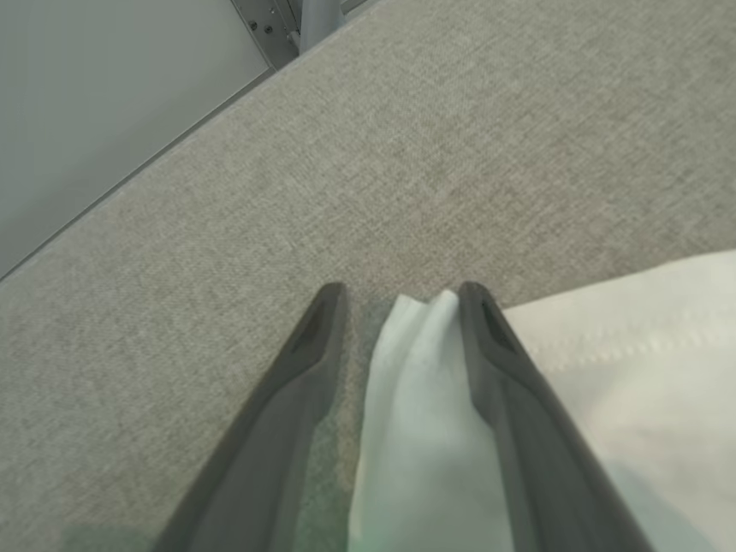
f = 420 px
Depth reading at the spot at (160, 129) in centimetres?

43 cm.

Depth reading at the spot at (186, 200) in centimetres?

13 cm.

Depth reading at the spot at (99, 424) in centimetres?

11 cm.

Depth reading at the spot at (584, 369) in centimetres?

9 cm.

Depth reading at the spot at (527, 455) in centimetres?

7 cm.

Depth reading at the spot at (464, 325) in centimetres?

9 cm.

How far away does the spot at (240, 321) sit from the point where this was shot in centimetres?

11 cm.

